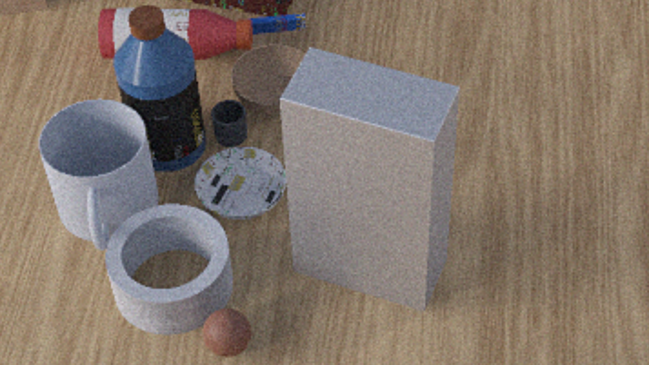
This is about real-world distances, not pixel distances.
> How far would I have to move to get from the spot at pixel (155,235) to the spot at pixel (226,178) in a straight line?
roughly 101 millimeters
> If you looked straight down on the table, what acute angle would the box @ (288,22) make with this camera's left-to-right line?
roughly 7°
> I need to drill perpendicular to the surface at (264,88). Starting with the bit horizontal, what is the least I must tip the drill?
roughly 89°
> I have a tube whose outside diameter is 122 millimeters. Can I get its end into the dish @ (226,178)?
no
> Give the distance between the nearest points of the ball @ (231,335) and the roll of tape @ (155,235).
roughly 10 millimeters
